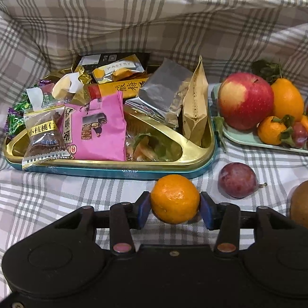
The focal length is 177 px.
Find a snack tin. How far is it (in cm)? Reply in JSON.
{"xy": [102, 164], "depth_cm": 16.7}
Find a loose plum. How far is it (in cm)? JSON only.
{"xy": [237, 180], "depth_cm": 16.3}
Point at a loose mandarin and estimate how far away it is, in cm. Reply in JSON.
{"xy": [175, 199], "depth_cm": 13.0}
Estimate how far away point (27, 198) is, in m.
0.156
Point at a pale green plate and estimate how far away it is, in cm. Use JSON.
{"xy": [244, 142], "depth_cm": 20.8}
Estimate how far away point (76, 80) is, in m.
0.207
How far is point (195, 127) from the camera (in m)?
0.174
